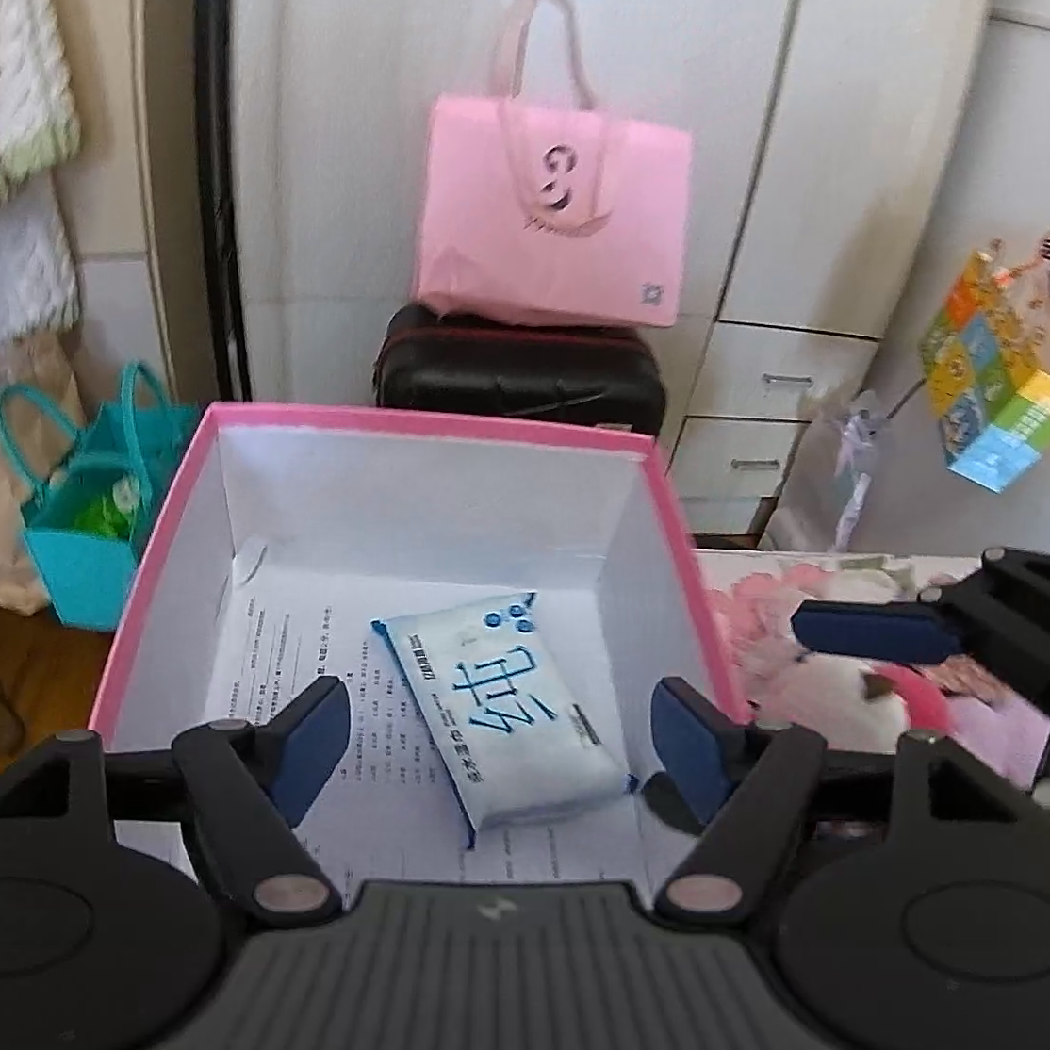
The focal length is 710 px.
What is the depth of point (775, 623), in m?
0.390
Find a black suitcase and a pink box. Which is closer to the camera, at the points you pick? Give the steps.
Black suitcase: at (524, 379), depth ≈ 80.7 cm
Pink box: at (426, 425), depth ≈ 30.7 cm
Depths: 30.7 < 80.7
Answer: pink box
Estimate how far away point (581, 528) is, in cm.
34.5
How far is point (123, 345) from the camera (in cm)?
103.0
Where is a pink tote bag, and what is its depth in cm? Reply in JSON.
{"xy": [552, 219], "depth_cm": 76.0}
